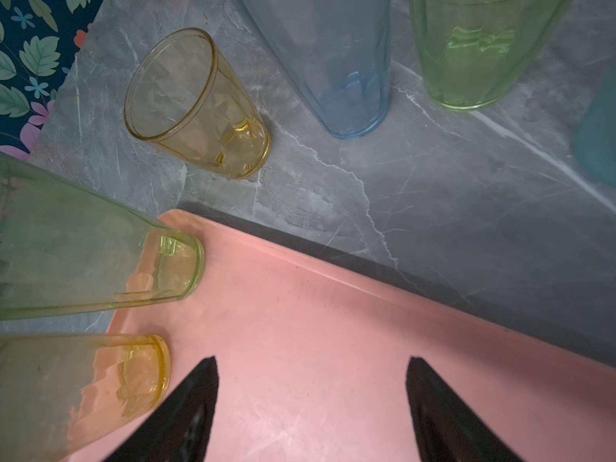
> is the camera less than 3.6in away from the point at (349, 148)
No.
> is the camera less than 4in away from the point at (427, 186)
No.
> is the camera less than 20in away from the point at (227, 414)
Yes.
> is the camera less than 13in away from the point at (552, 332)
Yes.
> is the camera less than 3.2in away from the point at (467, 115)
No.
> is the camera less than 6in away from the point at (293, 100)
No.
